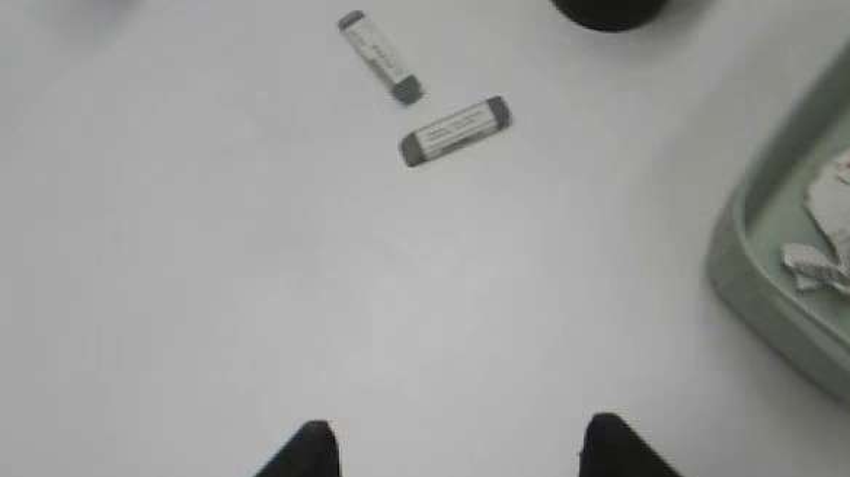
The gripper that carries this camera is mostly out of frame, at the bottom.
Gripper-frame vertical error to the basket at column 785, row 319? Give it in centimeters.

It's 5.6 cm down.

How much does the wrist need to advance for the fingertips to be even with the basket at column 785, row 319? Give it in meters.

Approximately 0.182 m.

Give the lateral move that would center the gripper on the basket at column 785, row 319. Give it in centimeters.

14.4 cm to the right or so.

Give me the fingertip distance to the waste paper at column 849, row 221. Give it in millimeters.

Something like 337 mm.

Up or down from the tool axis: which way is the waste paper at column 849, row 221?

Move the gripper down.

